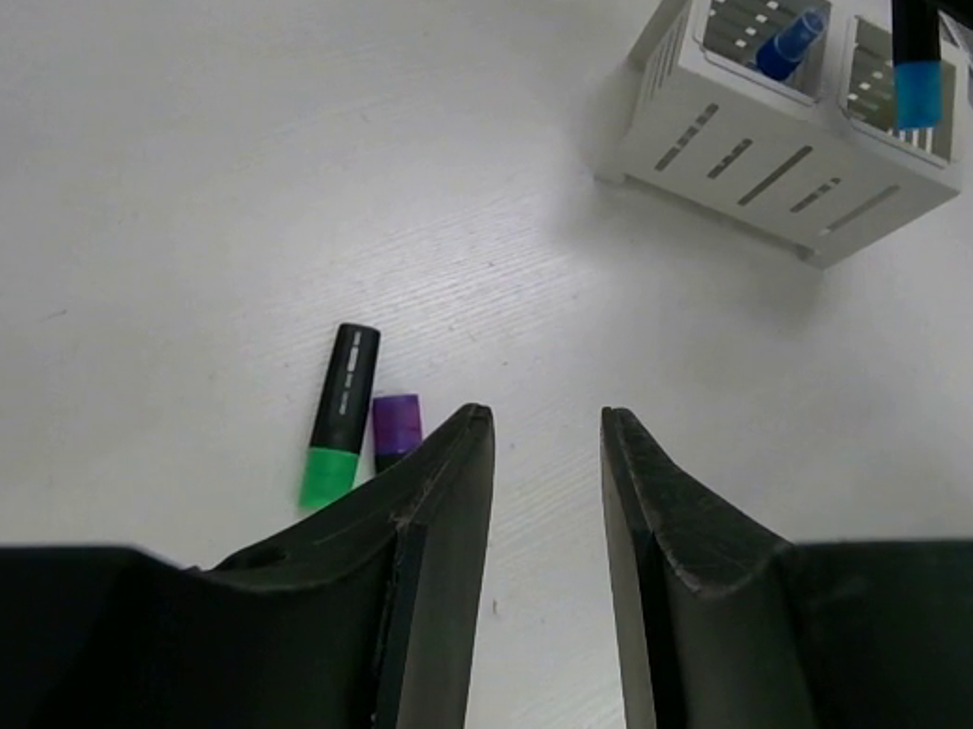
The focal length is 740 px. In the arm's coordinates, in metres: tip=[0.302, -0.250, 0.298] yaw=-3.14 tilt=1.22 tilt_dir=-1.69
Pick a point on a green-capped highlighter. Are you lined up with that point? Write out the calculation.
Green-capped highlighter: at (336, 441)
Going straight down, the gripper lands at: (407, 521)
Offset right in the image ≈ -0.042 m
Offset up in the image ≈ 0.039 m
Image right, in the arm's axes = (cos(yaw), sin(yaw)) = (cos(-3.14), sin(-3.14)) = (-1.000, -0.002)
Image up, in the arm's axes = (-sin(yaw), cos(yaw)) = (0.002, -1.000)
Move = offset right × image right + offset up × image up = -0.042 × (-1.000, -0.002) + 0.039 × (0.002, -1.000) = (0.042, -0.039) m
Goal = tip + move = (0.302, -0.250) + (0.042, -0.039) = (0.344, -0.289) m
Distance to move = √(0.042² + (-0.039)²) = 0.057 m
Lined up (within 0.02 m)? 0.057 ≥ 0.02, so no
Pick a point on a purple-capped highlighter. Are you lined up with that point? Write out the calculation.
Purple-capped highlighter: at (394, 413)
Going straight down, the gripper lands at: (407, 521)
Offset right in the image ≈ -0.013 m
Offset up in the image ≈ 0.056 m
Image right, in the arm's axes = (cos(yaw), sin(yaw)) = (cos(-3.14), sin(-3.14)) = (-1.000, -0.002)
Image up, in the arm's axes = (-sin(yaw), cos(yaw)) = (0.002, -1.000)
Move = offset right × image right + offset up × image up = -0.013 × (-1.000, -0.002) + 0.056 × (0.002, -1.000) = (0.013, -0.056) m
Goal = tip + move = (0.302, -0.250) + (0.013, -0.056) = (0.315, -0.306) m
Distance to move = √(0.013² + (-0.056)²) = 0.057 m
Lined up (within 0.02 m)? 0.057 ≥ 0.02, so no
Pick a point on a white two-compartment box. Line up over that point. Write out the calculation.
White two-compartment box: at (803, 160)
Going straight down, the gripper lands at: (407, 521)
Offset right in the image ≈ 0.204 m
Offset up in the image ≈ 0.203 m
Image right, in the arm's axes = (cos(yaw), sin(yaw)) = (cos(-3.14), sin(-3.14)) = (-1.000, -0.002)
Image up, in the arm's axes = (-sin(yaw), cos(yaw)) = (0.002, -1.000)
Move = offset right × image right + offset up × image up = 0.204 × (-1.000, -0.002) + 0.203 × (0.002, -1.000) = (-0.204, -0.203) m
Goal = tip + move = (0.302, -0.250) + (-0.204, -0.203) = (0.098, -0.453) m
Distance to move = √((-0.204)² + (-0.203)²) = 0.288 m
Lined up before moving (within 0.02 m)? 0.288 ≥ 0.02, so no
